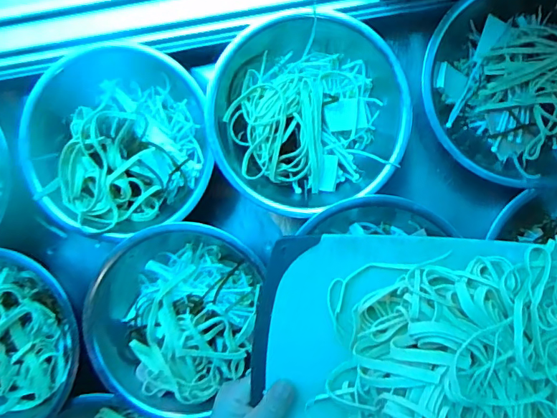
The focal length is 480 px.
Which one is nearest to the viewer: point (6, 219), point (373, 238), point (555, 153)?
point (373, 238)

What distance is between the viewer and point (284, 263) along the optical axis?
1.160ft

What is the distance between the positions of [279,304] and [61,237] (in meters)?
0.314

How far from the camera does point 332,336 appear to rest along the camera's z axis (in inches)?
13.70

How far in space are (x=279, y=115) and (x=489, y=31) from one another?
210 millimetres

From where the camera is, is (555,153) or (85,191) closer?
(555,153)

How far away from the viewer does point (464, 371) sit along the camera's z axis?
0.295 m

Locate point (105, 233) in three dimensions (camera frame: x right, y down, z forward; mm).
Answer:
(-162, 22, 487)

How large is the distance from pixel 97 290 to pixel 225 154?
18.0 centimetres

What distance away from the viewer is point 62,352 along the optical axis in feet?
1.729

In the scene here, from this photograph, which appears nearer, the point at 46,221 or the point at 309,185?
the point at 309,185

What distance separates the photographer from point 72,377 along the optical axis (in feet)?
1.640

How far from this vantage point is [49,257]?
21.53 inches

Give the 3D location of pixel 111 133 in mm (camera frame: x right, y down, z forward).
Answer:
(-156, -73, 479)

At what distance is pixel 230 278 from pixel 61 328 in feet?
0.605

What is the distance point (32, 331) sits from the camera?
20.63 inches

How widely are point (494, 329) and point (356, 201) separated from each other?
0.175m

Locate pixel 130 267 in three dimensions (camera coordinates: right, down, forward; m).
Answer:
(-0.145, 0.057, 0.505)

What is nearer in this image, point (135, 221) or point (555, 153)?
point (555, 153)

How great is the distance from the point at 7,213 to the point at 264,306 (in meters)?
0.316

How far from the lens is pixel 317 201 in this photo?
469 mm

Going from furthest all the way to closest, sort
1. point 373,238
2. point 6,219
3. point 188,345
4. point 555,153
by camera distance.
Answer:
1. point 6,219
2. point 188,345
3. point 555,153
4. point 373,238

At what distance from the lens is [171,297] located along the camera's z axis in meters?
0.490
